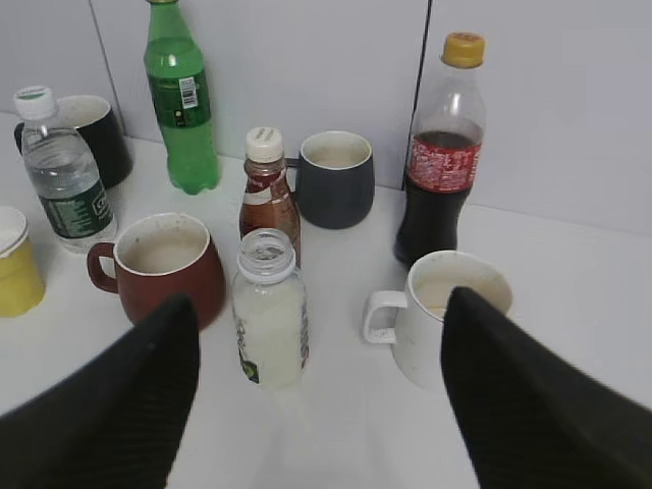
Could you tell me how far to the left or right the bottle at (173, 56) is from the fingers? Left 0.137 meters.
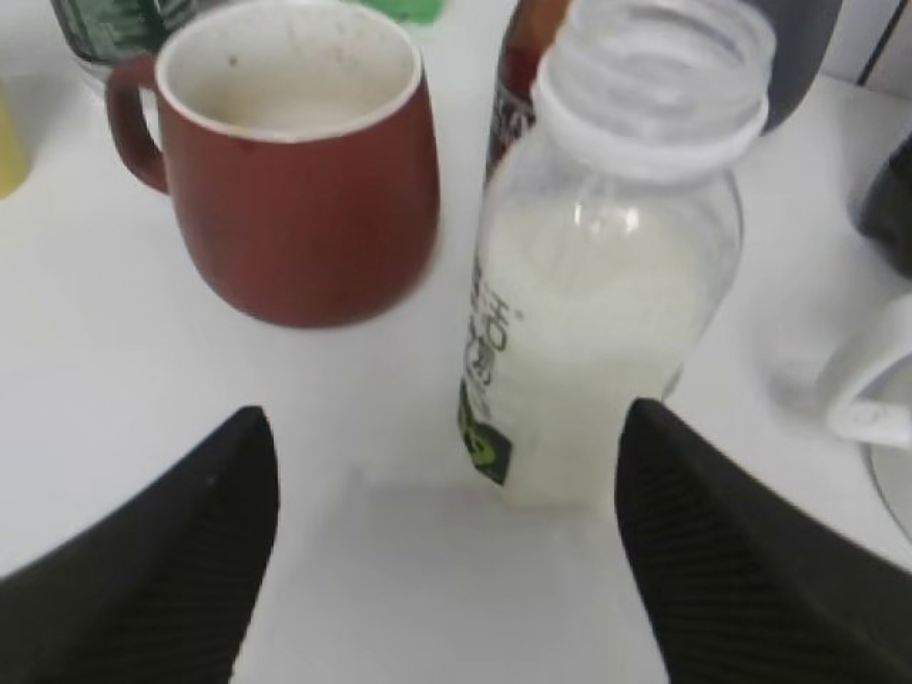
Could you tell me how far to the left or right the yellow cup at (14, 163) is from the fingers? Left 0.167 meters.
